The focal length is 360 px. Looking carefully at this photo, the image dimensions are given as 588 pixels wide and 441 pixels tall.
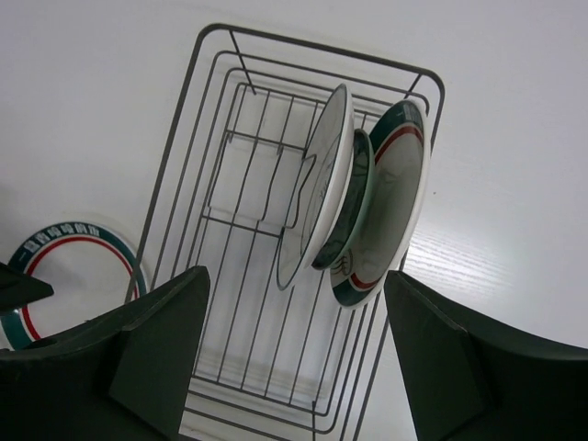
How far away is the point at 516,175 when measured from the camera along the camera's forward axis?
440 mm

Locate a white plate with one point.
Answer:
(317,174)

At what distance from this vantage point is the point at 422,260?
0.443 m

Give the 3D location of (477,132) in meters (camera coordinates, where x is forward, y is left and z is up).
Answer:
(0.446, -0.219, 0.115)

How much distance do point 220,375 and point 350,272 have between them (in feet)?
0.731

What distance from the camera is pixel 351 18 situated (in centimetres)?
46.2

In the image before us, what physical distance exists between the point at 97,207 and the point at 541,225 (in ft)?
1.843

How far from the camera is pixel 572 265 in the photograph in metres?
0.432

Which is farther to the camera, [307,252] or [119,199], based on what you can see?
[119,199]

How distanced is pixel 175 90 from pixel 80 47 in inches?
5.93

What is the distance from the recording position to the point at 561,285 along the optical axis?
1.415 feet

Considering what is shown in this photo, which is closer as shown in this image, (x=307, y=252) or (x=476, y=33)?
(x=307, y=252)

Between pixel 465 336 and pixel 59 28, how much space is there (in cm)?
62.0

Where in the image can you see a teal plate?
(349,197)

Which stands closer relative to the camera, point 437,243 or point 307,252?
point 307,252

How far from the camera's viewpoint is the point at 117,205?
0.470m

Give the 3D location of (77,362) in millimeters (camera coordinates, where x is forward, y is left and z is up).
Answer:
(63, 39, -24)

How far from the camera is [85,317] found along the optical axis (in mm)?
463

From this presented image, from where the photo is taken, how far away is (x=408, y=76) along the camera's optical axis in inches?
17.85
